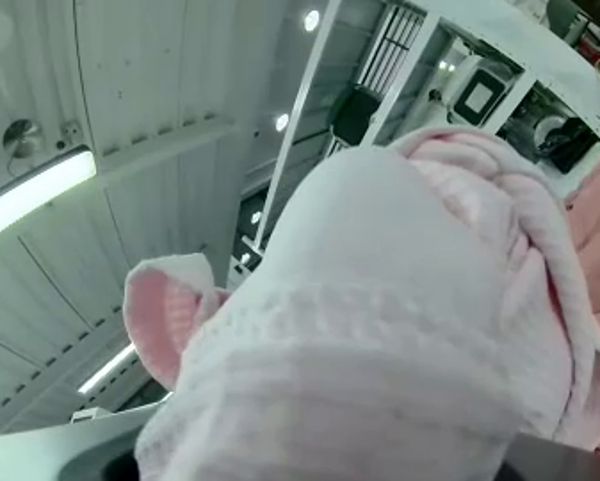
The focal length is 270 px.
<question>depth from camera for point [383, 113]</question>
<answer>I'd estimate 115.4 centimetres.</answer>
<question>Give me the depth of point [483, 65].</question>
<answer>That's 94.6 centimetres.</answer>
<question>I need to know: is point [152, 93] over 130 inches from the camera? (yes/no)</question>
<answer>No.</answer>
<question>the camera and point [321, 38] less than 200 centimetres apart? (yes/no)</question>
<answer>Yes.</answer>
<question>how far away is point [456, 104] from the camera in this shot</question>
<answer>Approximately 109.2 centimetres.</answer>
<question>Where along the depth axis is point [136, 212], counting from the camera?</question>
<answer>221.8 centimetres from the camera.</answer>
